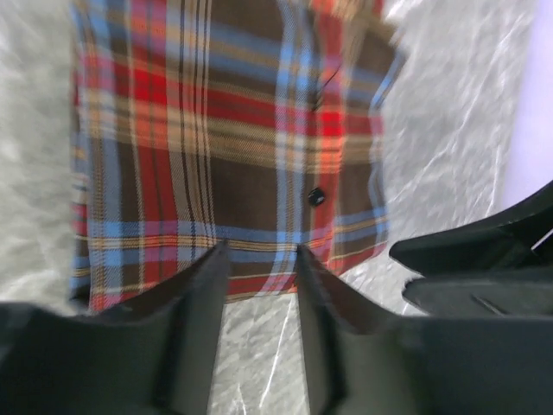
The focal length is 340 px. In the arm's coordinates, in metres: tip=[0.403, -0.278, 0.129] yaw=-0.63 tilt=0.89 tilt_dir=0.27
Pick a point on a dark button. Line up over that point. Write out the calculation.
Dark button: pixel (315, 196)
Spot straight below the gripper: (208, 224)
Offset right in the image ≈ 0.077 m
Offset up in the image ≈ 0.008 m
Image right, in the arm's axes = (cos(yaw), sin(yaw)) = (cos(-0.63), sin(-0.63)) = (0.808, -0.589)
Image up, in the arm's axes = (-sin(yaw), cos(yaw)) = (0.589, 0.808)
Move = offset right * image right + offset up * image up = 0.077 * (0.808, -0.589) + 0.008 * (0.589, 0.808) = (0.067, -0.039) m
Target = tip + move = (0.403, -0.278) + (0.067, -0.039) = (0.470, -0.317) m
Length of the move = sqrt(0.067^2 + (-0.039)^2) = 0.078 m
Lined up before moving (within 0.02 m)? 0.078 >= 0.02, so no
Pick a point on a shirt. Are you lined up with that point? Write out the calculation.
Shirt: pixel (227, 118)
Spot straight below the gripper: (208, 224)
Offset right in the image ≈ 0.018 m
Offset up in the image ≈ 0.058 m
Image right, in the arm's axes = (cos(yaw), sin(yaw)) = (cos(-0.63), sin(-0.63)) = (0.808, -0.589)
Image up, in the arm's axes = (-sin(yaw), cos(yaw)) = (0.589, 0.808)
Move = offset right * image right + offset up * image up = 0.018 * (0.808, -0.589) + 0.058 * (0.589, 0.808) = (0.049, 0.036) m
Target = tip + move = (0.403, -0.278) + (0.049, 0.036) = (0.452, -0.242) m
Length of the move = sqrt(0.049^2 + 0.036^2) = 0.061 m
Lined up (within 0.02 m)? 0.061 >= 0.02, so no
